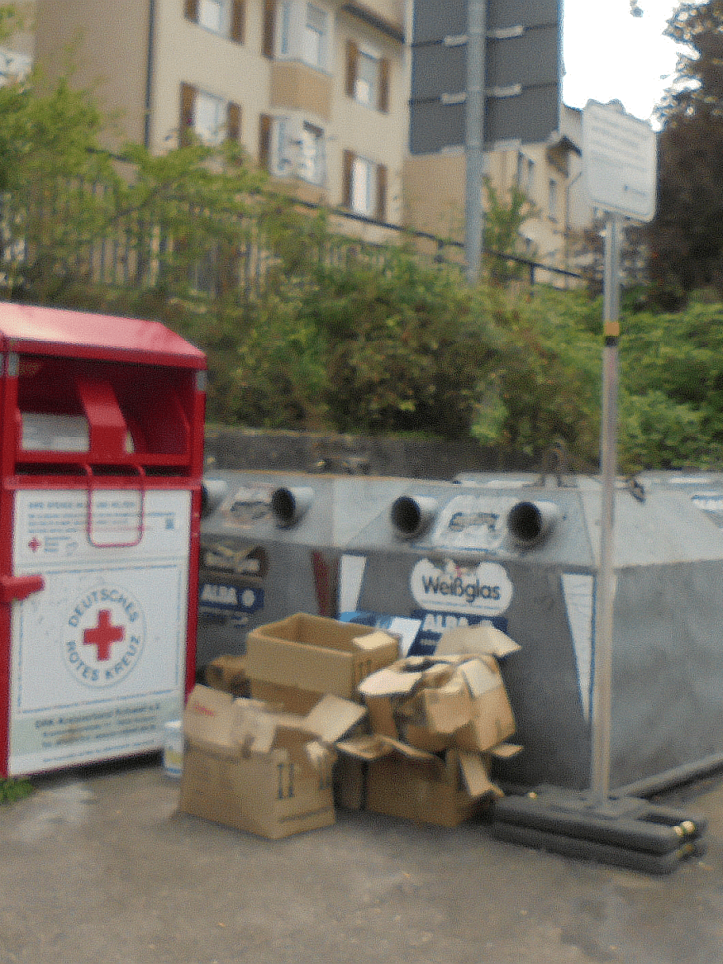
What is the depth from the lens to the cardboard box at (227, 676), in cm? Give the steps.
Edges: (204, 679), (248, 679)
Real size across the view ≈ 19.1 cm
Size in pixels = 248 - 204 = 44 px
Focal length ≈ 1170 px
Depth = focal length × real size / size in pixels = 1170 × 19.1 / 44 = 507.9 cm
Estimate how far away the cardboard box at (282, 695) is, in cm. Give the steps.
Edges: (249, 682), (322, 697)
Real size across the view ≈ 27.8 cm
Size in pixels = √((322 - 249)² + (697 - 682)²) = 75 px
Depth = focal length × real size / size in pixels = 1170 × 27.8 / 75 = 433.7 cm
